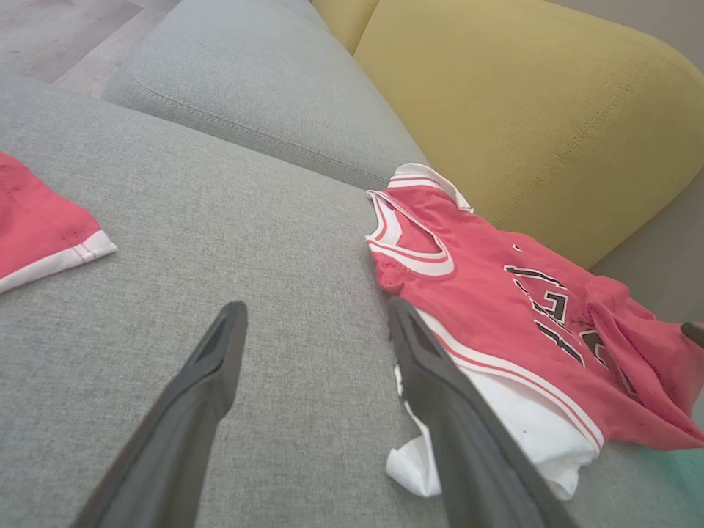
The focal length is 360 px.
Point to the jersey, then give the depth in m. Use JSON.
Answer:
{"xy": [492, 293], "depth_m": 0.298}

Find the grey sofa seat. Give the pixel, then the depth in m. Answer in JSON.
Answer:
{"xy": [212, 204], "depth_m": 0.236}

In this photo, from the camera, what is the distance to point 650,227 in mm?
717

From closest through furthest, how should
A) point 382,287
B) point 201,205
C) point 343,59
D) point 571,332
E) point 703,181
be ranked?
point 201,205 → point 382,287 → point 571,332 → point 703,181 → point 343,59

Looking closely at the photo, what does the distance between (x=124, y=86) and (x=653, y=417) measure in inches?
24.57

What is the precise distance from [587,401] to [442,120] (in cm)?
70.2

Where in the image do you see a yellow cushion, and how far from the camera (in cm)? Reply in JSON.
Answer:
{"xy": [529, 111], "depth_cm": 62.2}

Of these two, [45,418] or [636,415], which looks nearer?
[45,418]

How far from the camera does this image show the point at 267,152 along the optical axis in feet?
1.65

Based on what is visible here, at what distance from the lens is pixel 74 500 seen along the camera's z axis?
0.10 metres

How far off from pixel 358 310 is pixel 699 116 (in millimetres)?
666

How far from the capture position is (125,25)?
1481 mm

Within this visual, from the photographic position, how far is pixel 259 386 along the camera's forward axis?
0.517 ft

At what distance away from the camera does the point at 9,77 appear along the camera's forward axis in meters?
0.26

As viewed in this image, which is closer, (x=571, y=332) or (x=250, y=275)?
(x=250, y=275)

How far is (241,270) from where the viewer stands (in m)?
0.20

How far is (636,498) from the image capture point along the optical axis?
0.23m

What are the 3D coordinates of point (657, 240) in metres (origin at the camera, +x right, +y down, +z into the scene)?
(0.567, -0.044, 0.705)

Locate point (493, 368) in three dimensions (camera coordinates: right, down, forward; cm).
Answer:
(8.7, 6.5, 22.7)

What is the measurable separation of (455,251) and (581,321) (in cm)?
13.0
